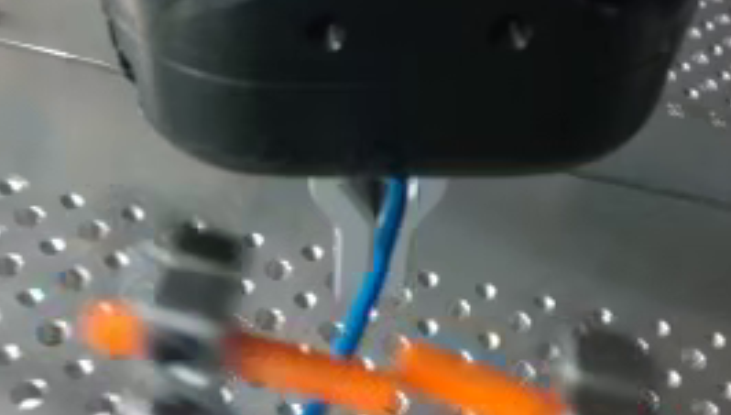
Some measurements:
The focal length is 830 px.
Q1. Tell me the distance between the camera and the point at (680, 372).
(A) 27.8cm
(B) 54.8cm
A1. A

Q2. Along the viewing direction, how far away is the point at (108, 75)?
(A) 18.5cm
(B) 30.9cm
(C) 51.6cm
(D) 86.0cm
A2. B

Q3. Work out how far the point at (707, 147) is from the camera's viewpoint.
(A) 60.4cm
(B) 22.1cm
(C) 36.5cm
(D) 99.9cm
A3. C

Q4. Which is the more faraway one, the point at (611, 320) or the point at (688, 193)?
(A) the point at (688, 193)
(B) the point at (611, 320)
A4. A

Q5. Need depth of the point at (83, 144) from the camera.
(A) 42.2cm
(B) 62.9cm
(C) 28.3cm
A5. C

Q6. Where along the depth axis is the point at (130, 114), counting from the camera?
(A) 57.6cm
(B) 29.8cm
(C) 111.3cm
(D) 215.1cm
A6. B

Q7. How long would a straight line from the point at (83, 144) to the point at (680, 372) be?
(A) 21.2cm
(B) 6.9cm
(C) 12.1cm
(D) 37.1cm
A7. A

